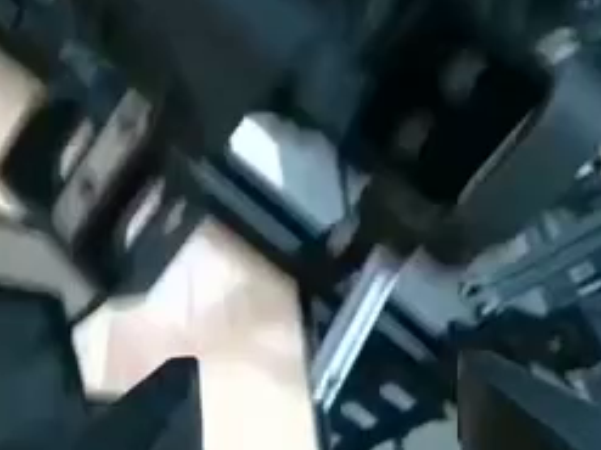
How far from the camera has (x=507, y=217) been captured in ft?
0.594

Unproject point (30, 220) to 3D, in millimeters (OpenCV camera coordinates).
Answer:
(-73, -1, 207)

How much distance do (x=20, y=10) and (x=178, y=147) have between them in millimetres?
345

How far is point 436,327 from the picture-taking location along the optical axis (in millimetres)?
797

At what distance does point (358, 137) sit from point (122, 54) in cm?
5.8

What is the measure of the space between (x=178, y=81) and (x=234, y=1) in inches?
0.79

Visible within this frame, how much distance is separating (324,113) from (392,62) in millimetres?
20

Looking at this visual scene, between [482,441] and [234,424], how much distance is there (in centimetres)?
38.2

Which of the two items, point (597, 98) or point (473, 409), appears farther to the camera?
point (597, 98)

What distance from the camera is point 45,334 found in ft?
1.159

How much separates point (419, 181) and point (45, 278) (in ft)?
0.758

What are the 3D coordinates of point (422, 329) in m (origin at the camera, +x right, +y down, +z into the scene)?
(0.114, 0.100, 0.756)

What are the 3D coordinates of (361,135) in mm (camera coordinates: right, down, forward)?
(14, -21, 186)

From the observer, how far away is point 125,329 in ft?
1.391

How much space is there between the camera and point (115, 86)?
175mm

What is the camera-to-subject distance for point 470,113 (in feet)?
0.578

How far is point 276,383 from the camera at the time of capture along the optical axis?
52.6cm

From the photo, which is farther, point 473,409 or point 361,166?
point 361,166

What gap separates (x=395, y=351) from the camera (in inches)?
27.57

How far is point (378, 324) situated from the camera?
0.679 metres
